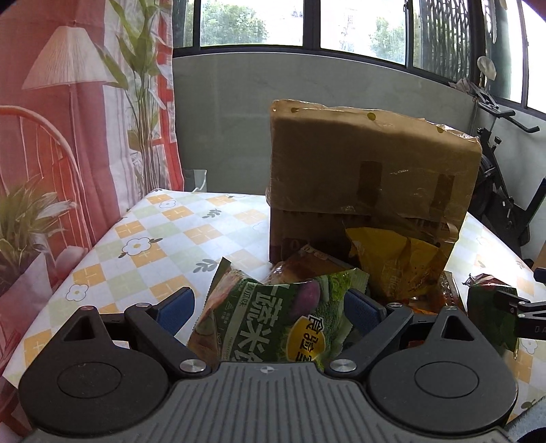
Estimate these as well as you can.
Q1. The tall taped cardboard box at column 369, row 177 vs the yellow bag at column 392, row 266: how much deeper into the scene is the first?
(A) 4.5 cm (B) 8.0 cm
A1. A

Q2. Between the tall taped cardboard box at column 369, row 177 and the printed red curtain at column 68, row 136, what's the distance?
(A) 100.5 cm (B) 202.8 cm (C) 409.0 cm (D) 49.8 cm
A2. D

Q3. What is the direct line distance between the surface at column 461, row 333 and the checkered tablecloth at column 154, row 239?
(A) 27.4 cm (B) 16.3 cm (C) 46.0 cm (D) 9.7 cm
A3. C

Q4. how far away is the surface at column 186, row 311 from the camera in this shot
(A) 25.6 cm (B) 12.8 cm
A4. B

Q5. Give me the range from the camera to the checkered tablecloth at column 154, row 239.
(A) 20.1 cm (B) 94.0 cm (C) 43.4 cm (D) 203.4 cm
A5. C

